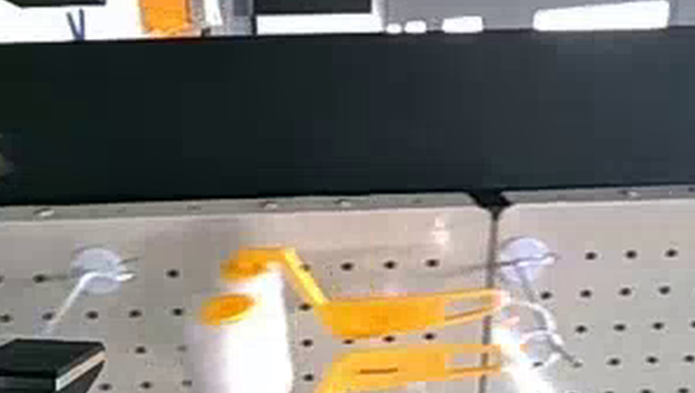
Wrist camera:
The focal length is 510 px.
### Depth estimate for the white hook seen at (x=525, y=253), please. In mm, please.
352 mm

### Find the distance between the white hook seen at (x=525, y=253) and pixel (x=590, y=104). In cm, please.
11.6 cm

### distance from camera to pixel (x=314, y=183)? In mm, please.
363 mm

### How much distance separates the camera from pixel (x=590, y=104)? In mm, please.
355 mm

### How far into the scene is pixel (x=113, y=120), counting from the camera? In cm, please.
34.7 cm

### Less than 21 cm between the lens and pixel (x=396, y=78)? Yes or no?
no

